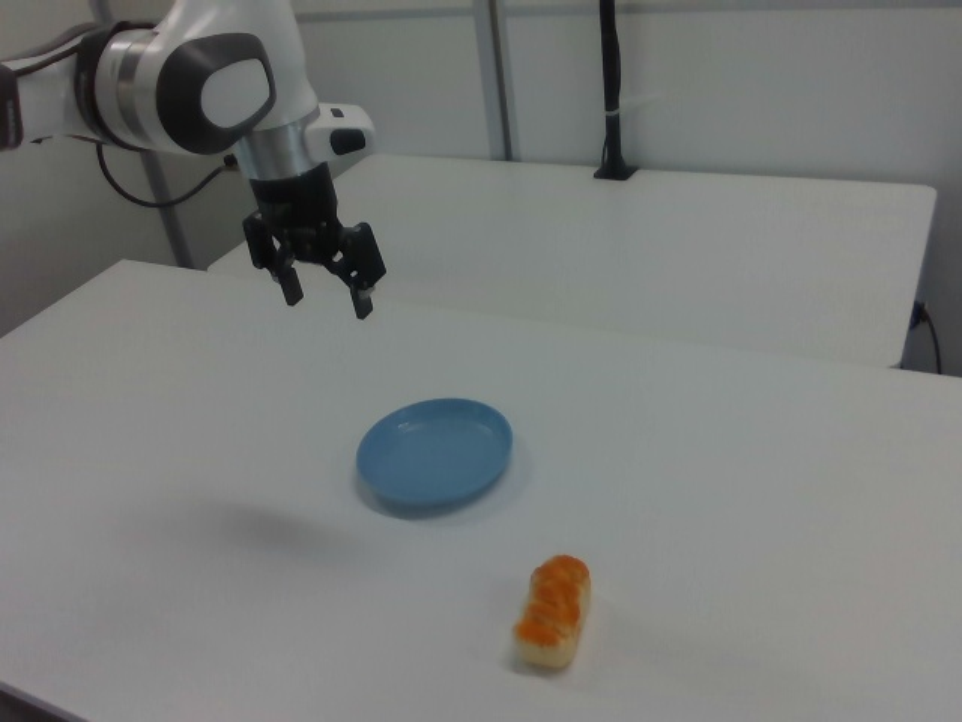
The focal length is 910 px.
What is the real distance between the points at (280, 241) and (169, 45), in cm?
25.2
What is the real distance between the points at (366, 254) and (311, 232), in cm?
5.9
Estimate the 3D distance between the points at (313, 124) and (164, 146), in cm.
14.1
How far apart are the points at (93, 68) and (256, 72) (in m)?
0.128
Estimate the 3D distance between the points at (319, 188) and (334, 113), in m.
0.071
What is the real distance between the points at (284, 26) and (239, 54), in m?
0.068
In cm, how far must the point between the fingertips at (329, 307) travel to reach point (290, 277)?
5.3
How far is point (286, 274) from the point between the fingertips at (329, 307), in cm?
5.7
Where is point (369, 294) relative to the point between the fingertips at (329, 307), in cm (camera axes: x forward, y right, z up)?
-4.0, 4.6, 1.1
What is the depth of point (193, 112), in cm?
71.0
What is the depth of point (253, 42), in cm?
74.9
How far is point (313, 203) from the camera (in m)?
0.862
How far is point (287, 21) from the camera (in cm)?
78.1
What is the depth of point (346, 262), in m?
0.910
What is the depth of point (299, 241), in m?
0.909
